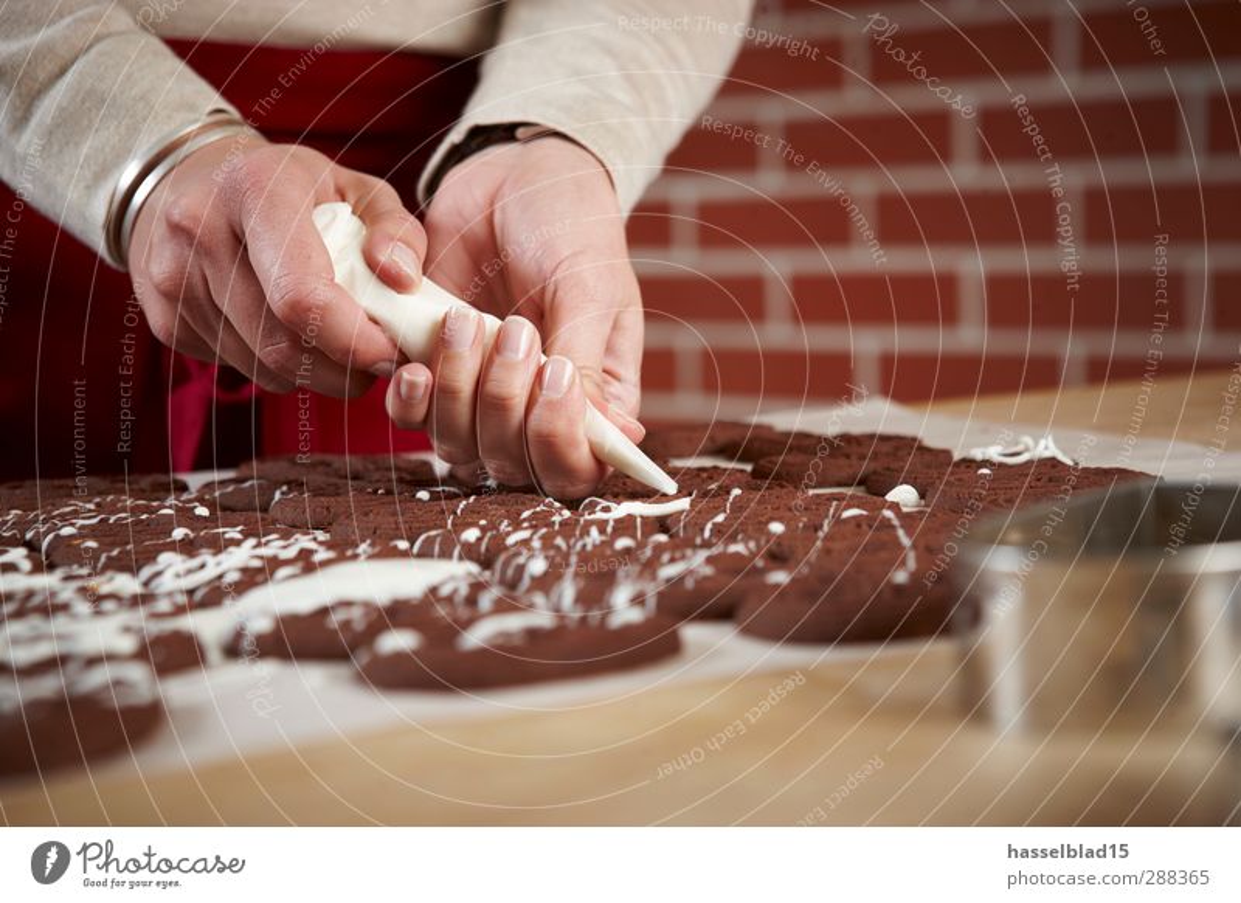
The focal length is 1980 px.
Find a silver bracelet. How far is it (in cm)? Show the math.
Pixel: (154, 174)
Endpoints: (104, 247), (222, 110)
Size in pixels = √((222 - 104)² + (247 - 110)²) = 181 px
Physical size ≈ 7.1 cm
Distance from the camera = focal length · physical size / size in pixels = 1980 · 7.1 / 181 = 77.7 cm
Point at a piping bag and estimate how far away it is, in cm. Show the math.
Pixel: (428, 320)
Endpoints: (314, 214), (674, 494)
Size in pixels = √((674 - 314)² + (494 - 214)²) = 456 px
Physical size ≈ 17.0 cm
Distance from the camera = focal length · physical size / size in pixels = 1980 · 17.0 / 456 = 73.8 cm
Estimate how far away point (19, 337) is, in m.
0.922
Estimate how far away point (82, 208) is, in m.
0.796
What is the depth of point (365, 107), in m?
0.909
